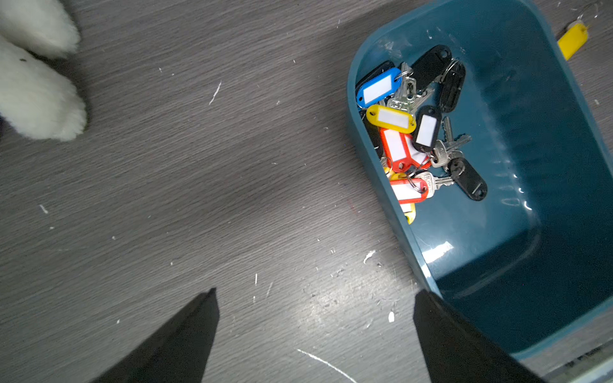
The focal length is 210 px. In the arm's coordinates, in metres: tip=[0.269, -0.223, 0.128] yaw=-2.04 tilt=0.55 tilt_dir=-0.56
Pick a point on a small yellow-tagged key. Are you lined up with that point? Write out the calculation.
Small yellow-tagged key: pixel (386, 117)
Going straight down, the gripper lands at: (304, 249)
Error right in the image: about 0.076 m
Error up in the image: about 0.117 m
Image right, in the arm's axes = (cos(yaw), sin(yaw)) = (cos(-2.04), sin(-2.04)) = (-0.452, -0.892)
Image up, in the arm's axes = (-sin(yaw), cos(yaw)) = (0.892, -0.452)
Move = error right * image right + error up * image up = 0.076 * (-0.452, -0.892) + 0.117 * (0.892, -0.452) = (0.070, -0.121) m
Target = tip + move = (0.269, -0.223) + (0.070, -0.121) = (0.339, -0.344) m
Distance to move = sqrt(0.070^2 + (-0.121)^2) = 0.140 m
Lined up (within 0.02 m)? 0.140 >= 0.02, so no
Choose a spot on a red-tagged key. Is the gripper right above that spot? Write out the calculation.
Red-tagged key: pixel (412, 193)
Going straight down, the gripper lands at: (304, 249)
Error right in the image: about 0.103 m
Error up in the image: about 0.051 m
Image right, in the arm's axes = (cos(yaw), sin(yaw)) = (cos(-2.04), sin(-2.04)) = (-0.452, -0.892)
Image up, in the arm's axes = (-sin(yaw), cos(yaw)) = (0.892, -0.452)
Move = error right * image right + error up * image up = 0.103 * (-0.452, -0.892) + 0.051 * (0.892, -0.452) = (-0.001, -0.115) m
Target = tip + move = (0.269, -0.223) + (-0.001, -0.115) = (0.268, -0.338) m
Distance to move = sqrt((-0.001)^2 + (-0.115)^2) = 0.115 m
Lined up (within 0.02 m)? 0.115 >= 0.02, so no
